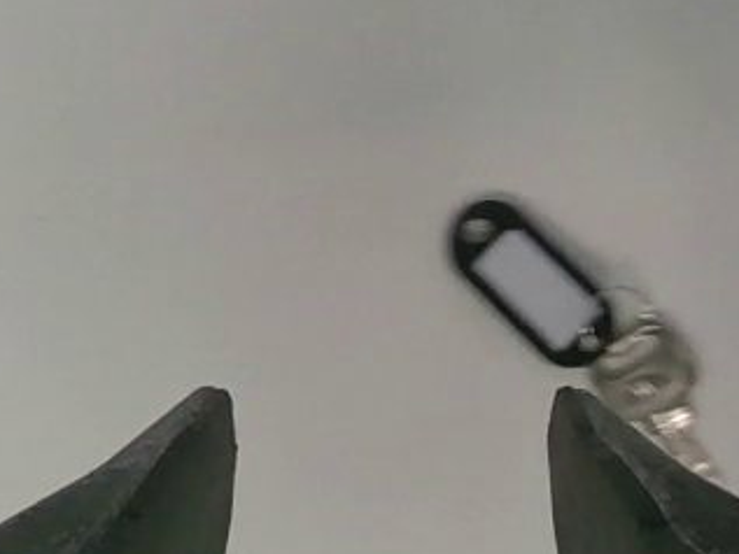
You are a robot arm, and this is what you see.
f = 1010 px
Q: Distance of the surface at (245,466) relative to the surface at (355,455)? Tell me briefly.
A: Approximately 0.029 metres.
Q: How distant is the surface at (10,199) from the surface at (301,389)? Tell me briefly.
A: I get 0.094 metres.
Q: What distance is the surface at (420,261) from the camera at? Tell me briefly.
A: Maybe 0.253 metres.
